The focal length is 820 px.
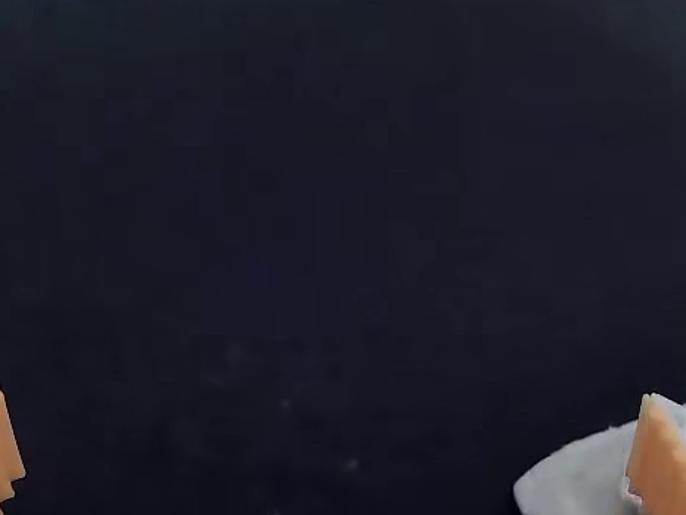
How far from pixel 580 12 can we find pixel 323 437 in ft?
1.445

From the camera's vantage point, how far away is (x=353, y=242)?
36.5cm

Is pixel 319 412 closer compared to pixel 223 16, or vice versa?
pixel 319 412

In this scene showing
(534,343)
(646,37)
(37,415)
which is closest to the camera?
(37,415)

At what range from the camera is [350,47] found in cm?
47.0

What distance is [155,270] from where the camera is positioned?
327mm

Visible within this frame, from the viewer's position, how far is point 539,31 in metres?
0.549

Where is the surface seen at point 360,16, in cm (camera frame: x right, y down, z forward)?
(1.2, -15.3, 49.8)

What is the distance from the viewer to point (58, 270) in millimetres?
315

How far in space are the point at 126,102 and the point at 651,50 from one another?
1.361 ft

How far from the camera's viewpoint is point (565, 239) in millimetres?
404

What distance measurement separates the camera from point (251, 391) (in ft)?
0.990

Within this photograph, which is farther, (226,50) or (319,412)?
(226,50)

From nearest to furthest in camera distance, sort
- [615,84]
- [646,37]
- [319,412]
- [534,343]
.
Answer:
[319,412]
[534,343]
[615,84]
[646,37]

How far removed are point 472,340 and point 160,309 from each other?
0.132m

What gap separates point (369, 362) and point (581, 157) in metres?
0.212

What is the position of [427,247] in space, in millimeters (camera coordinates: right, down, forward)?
(39, -5, 375)

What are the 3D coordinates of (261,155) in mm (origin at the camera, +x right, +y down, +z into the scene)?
(-39, -49, 389)

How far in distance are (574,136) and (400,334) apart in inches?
8.08

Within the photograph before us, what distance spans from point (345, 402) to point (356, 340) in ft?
0.100

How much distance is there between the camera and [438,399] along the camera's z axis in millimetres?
320

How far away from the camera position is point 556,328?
36.2 cm

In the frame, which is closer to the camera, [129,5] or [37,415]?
[37,415]
